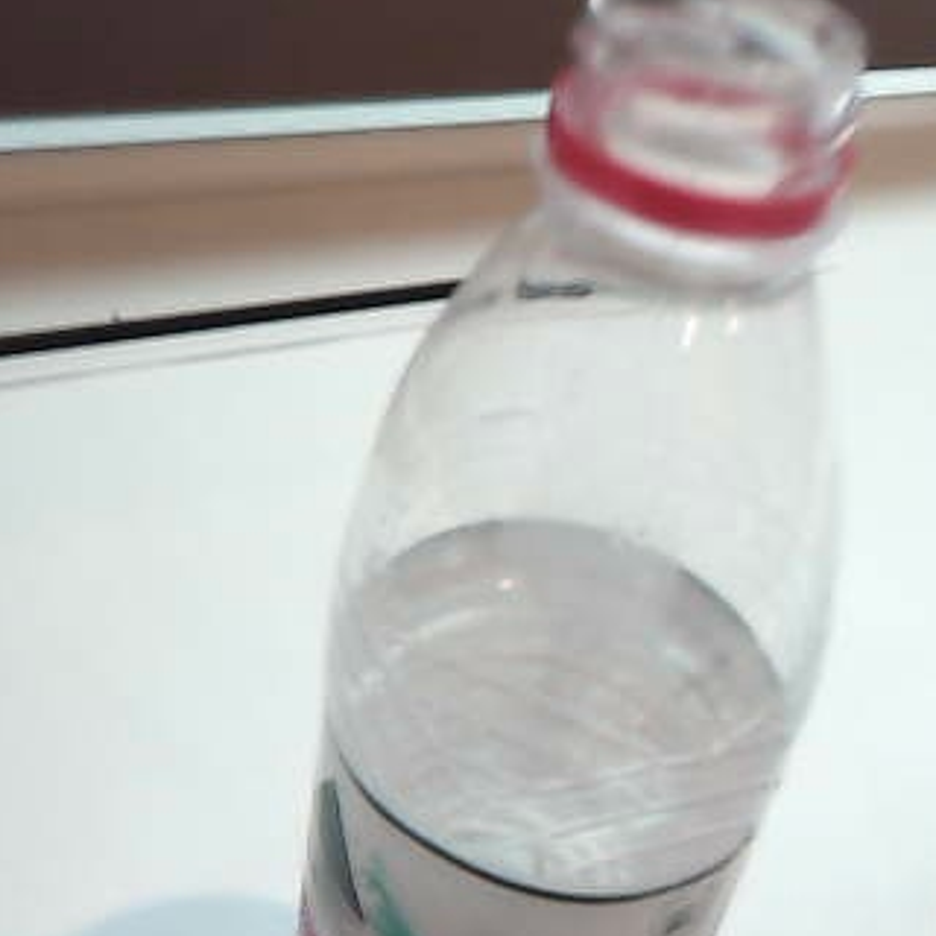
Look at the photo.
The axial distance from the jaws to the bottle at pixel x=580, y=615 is 50 mm.
